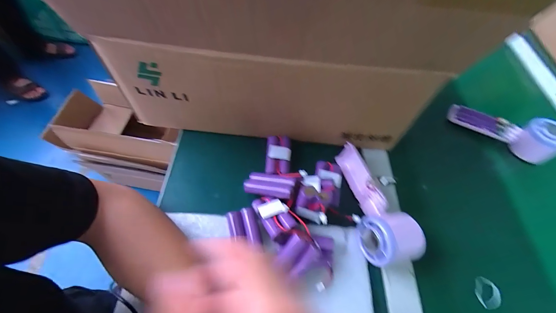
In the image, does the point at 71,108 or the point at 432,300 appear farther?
the point at 71,108

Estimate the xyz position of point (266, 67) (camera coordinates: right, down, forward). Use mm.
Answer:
(-13, -94, 260)

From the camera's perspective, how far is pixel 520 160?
449mm

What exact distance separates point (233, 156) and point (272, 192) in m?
0.14

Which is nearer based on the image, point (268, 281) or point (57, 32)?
point (268, 281)

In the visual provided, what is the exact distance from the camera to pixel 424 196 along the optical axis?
540 mm

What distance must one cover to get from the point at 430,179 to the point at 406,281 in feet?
1.00

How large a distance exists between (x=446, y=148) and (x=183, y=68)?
1.703 feet

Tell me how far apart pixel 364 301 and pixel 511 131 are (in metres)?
0.40

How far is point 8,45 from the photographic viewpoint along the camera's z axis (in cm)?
115.2

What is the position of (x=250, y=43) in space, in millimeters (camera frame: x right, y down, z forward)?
(-29, -122, 263)

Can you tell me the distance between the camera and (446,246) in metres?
0.51

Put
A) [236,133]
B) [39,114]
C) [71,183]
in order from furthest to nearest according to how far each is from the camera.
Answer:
[39,114] → [236,133] → [71,183]

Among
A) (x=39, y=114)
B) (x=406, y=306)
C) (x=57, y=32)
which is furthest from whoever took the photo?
(x=57, y=32)

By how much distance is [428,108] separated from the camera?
1.578 feet

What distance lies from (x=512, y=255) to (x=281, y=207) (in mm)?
474

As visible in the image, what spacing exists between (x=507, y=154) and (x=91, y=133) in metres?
1.05

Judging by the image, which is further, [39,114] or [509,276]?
[39,114]

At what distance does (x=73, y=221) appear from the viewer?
0.25 metres

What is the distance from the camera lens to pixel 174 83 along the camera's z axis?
0.971 feet

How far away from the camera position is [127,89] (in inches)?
12.70

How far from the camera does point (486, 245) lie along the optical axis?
48.1 centimetres

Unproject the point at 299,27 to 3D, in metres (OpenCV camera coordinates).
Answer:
(0.022, -0.132, 0.249)
